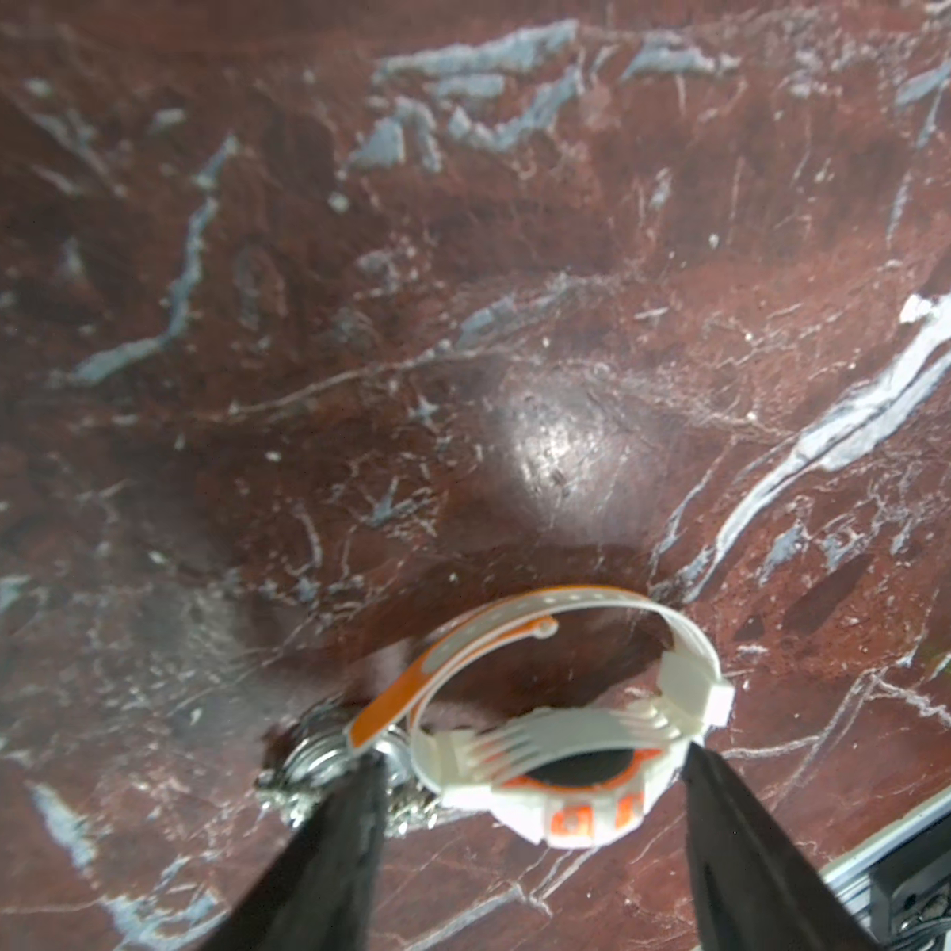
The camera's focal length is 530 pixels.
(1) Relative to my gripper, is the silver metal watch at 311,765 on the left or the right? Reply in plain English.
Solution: I'm going with left.
